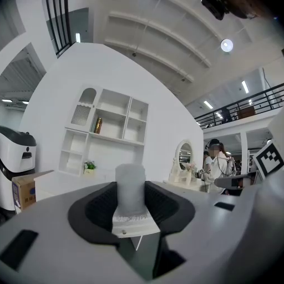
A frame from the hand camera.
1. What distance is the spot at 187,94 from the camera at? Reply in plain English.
Maybe 4.97 metres.
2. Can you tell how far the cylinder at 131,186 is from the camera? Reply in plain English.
0.10 metres from the camera.
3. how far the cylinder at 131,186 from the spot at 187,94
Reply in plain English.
6.64 metres or so.
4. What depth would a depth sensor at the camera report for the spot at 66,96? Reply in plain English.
Depth: 0.89 metres.
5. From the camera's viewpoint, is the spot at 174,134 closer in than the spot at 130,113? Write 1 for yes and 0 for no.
0
